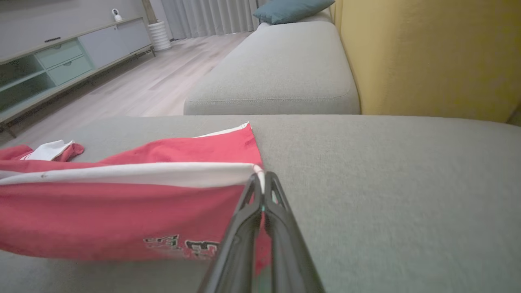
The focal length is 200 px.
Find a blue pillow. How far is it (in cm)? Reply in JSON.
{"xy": [291, 10], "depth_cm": 135.9}
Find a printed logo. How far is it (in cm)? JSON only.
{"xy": [183, 244], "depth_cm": 17.5}
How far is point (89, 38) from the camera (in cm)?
193.9
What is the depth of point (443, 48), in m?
0.361
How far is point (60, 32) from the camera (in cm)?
195.7
